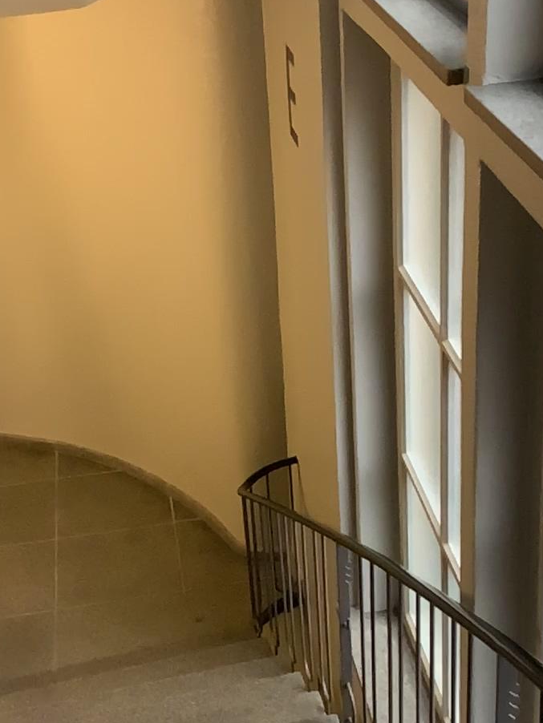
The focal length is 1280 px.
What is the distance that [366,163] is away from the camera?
4.75 metres

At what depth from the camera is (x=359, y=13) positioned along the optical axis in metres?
4.19

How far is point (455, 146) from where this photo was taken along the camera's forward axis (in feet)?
10.3

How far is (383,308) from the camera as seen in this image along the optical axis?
477 cm

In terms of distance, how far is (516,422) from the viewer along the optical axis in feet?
10.9

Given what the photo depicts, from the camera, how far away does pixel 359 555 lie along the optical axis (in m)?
4.40
